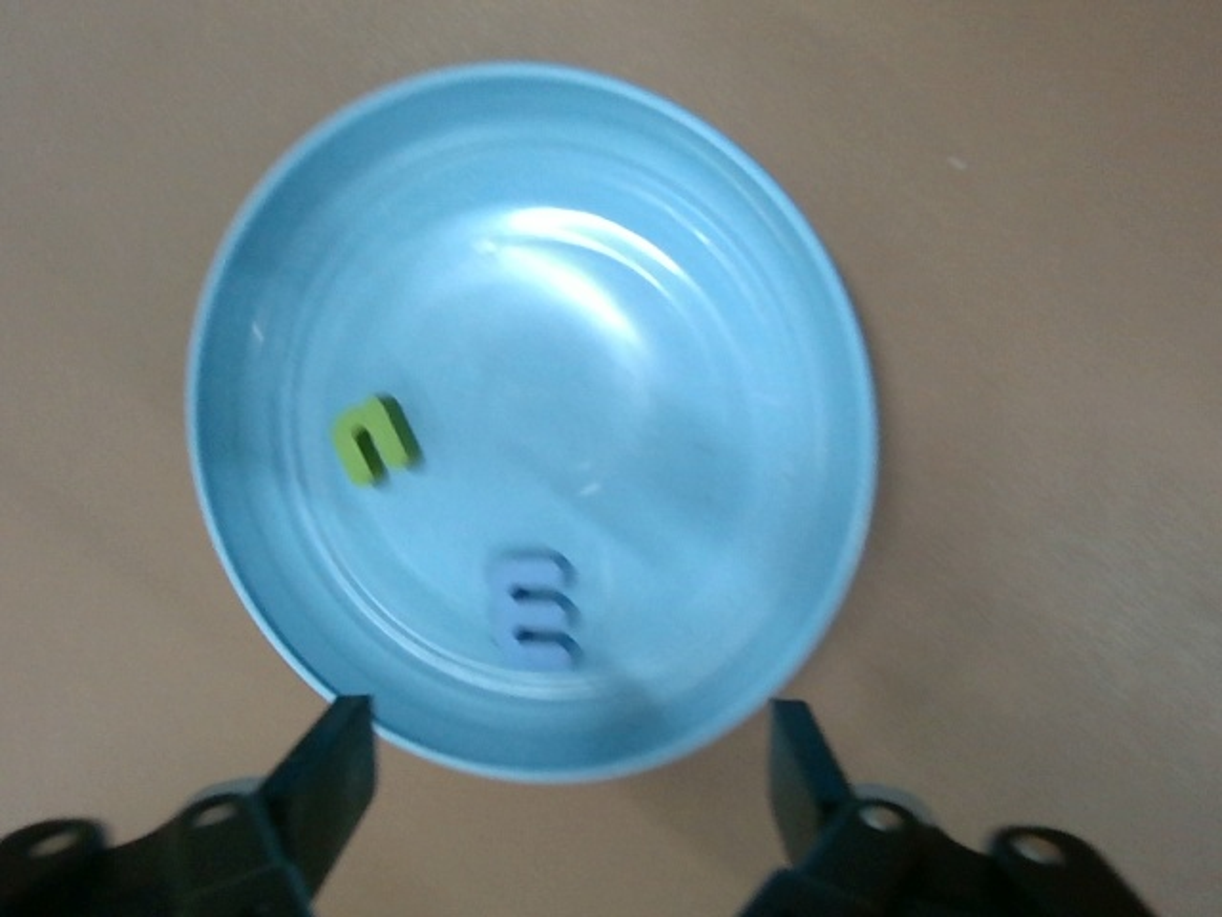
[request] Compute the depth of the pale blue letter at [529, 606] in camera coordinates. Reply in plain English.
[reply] Looks like 23.0 centimetres.
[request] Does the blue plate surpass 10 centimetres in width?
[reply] Yes
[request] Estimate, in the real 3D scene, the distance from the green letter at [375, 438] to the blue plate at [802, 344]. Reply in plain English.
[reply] roughly 13.0 centimetres
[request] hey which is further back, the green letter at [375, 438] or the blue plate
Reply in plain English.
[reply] the green letter
